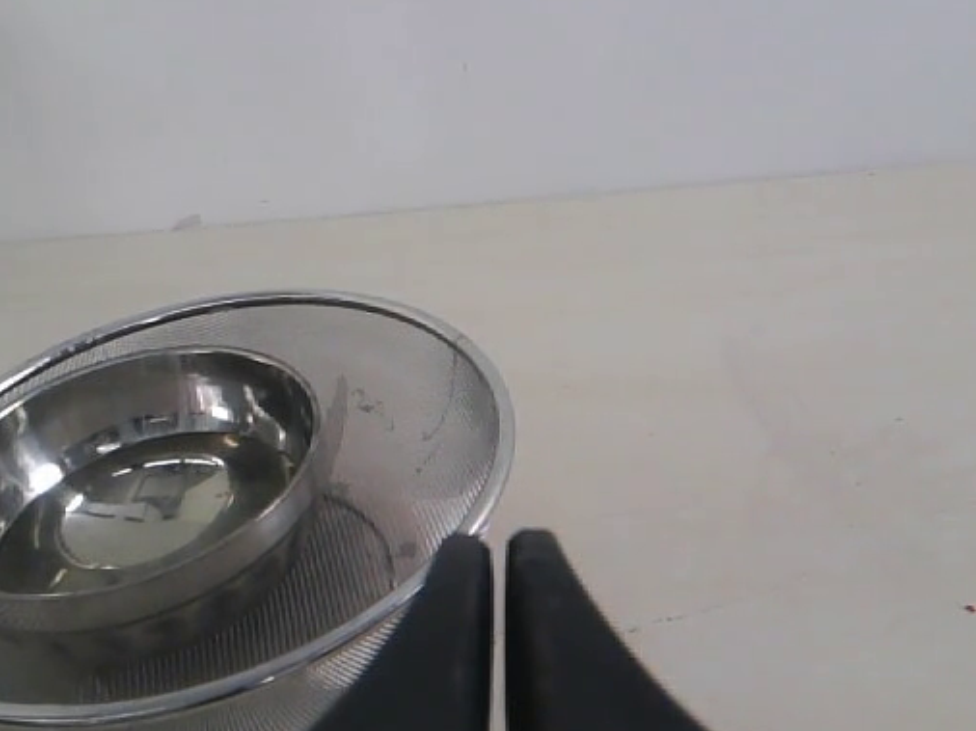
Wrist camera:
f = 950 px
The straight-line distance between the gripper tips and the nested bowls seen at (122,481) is 306 mm.
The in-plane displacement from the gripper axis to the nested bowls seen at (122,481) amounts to 150 mm left and 115 mm down.
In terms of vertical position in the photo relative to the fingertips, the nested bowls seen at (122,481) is further up.
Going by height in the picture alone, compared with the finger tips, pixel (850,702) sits lower.
